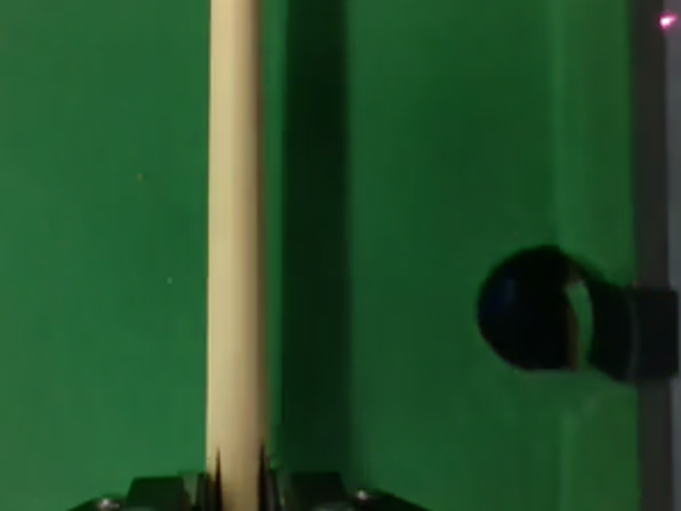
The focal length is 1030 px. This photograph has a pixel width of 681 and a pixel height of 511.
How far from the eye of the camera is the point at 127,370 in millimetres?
284

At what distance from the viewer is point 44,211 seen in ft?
0.911

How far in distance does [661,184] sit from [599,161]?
17mm

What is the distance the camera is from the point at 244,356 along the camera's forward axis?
7.18 inches

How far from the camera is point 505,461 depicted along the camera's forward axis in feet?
0.961

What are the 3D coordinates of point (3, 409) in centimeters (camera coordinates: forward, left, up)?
(28.1, 9.2, -4.2)

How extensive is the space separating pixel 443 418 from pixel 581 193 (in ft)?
0.235

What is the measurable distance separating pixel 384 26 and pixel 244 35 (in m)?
0.100

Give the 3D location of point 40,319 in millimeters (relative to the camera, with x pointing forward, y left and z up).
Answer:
(280, 82, -18)

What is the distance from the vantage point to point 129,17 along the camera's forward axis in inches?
10.86

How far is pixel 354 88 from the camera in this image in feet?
0.926

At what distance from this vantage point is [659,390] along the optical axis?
0.283 metres

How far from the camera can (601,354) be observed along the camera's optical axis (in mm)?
289

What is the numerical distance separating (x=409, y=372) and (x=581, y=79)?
0.091 meters

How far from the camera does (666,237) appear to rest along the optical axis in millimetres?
280

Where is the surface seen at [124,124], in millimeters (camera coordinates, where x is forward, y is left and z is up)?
(278, 59, 36)

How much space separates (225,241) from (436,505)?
0.137 m

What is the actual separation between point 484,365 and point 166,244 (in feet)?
0.308
